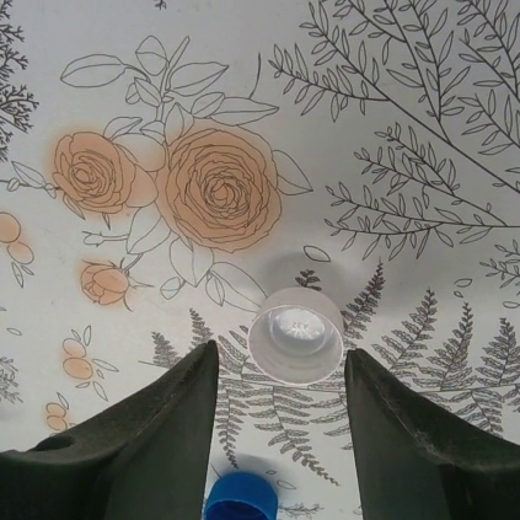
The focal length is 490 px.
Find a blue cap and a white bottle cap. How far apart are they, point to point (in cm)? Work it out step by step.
Blue cap: at (241, 507), depth ≈ 21.1 cm
White bottle cap: at (296, 334), depth ≈ 16.2 cm
Difference across the image ≈ 8.3 cm
Depth difference = 21.1 - 16.2 = 4.9 cm
Distance = √(difference across the image² + depth difference²) = √(8.3² + 4.9²) = 9.6 cm
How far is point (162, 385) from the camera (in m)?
0.107
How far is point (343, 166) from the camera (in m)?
0.139
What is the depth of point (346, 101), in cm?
13.1
